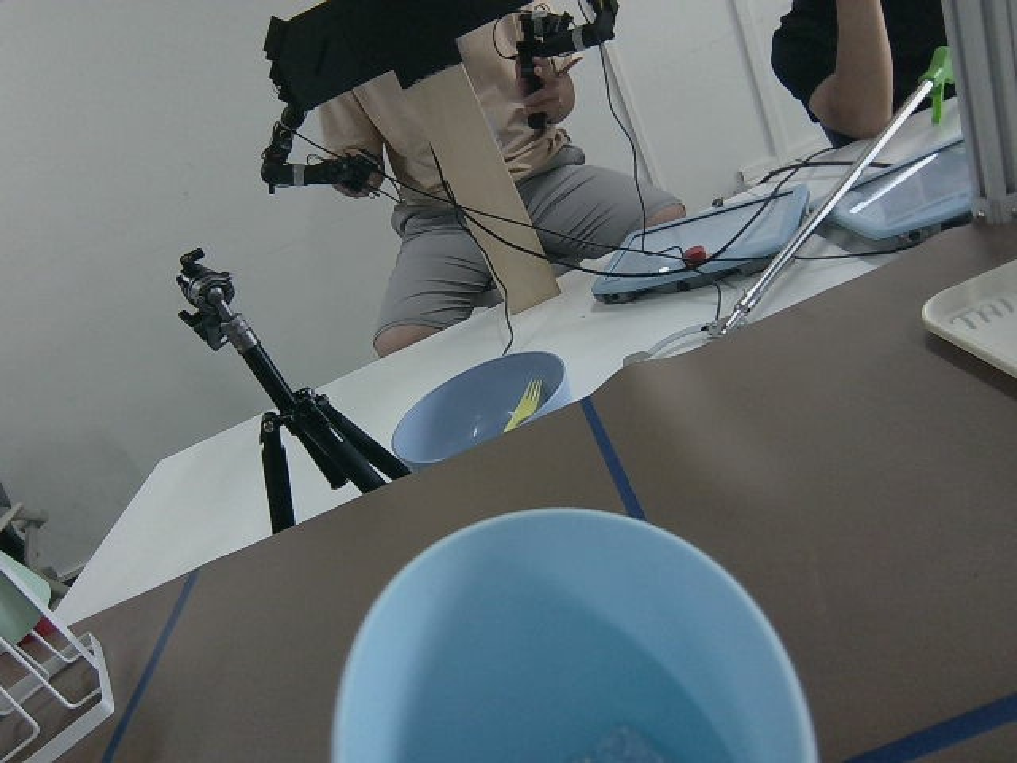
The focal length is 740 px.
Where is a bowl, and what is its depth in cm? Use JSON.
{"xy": [467, 409], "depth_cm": 83.3}
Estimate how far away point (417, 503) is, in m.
0.625
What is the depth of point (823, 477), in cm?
44.4
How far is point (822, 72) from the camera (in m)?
1.356
